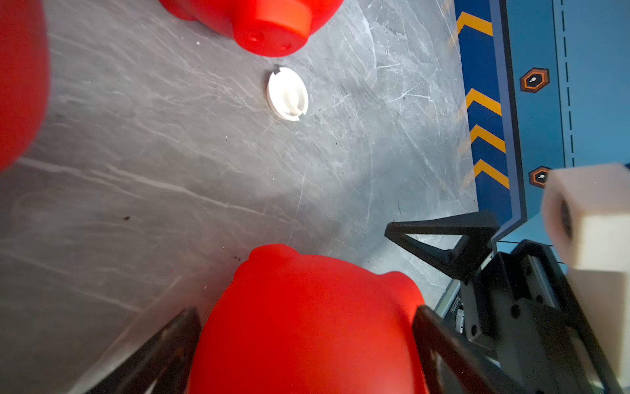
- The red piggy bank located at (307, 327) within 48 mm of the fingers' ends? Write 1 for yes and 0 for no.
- 1
